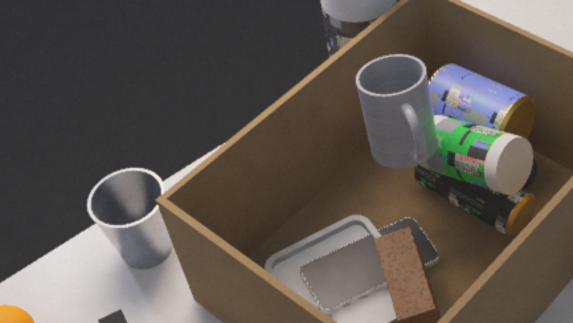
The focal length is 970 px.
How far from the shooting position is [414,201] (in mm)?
1092

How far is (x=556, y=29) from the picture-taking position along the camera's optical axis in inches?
49.35

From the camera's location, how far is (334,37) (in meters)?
1.117

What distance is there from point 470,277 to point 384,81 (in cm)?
22.7

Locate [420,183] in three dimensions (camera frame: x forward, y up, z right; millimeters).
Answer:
(1085, -25, 151)

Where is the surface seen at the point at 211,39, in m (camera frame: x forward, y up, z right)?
(2.777, 0.349, -0.214)

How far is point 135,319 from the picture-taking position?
1.045 metres

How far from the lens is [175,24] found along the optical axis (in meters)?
2.843

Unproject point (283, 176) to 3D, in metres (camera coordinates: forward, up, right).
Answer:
(1.053, -0.017, -0.003)

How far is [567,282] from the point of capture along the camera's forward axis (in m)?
0.987

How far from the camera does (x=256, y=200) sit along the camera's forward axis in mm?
1035

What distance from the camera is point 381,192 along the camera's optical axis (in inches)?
43.62

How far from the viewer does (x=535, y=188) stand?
1.079 meters

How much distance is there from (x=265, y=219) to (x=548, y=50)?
35.3 centimetres
